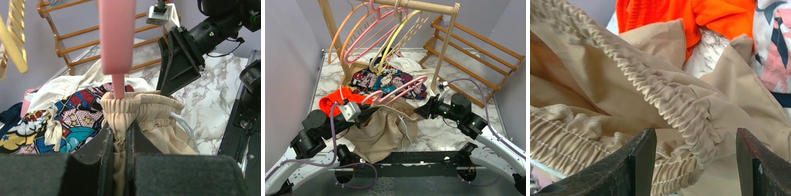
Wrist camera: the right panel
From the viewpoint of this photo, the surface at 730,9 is 15 in away.
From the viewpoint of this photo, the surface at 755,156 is 4 in away.
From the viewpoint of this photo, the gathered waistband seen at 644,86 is 6 in away.
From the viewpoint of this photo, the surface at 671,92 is 6 in away.
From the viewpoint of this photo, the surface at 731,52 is 13 in away.
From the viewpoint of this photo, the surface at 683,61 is 17 in away.
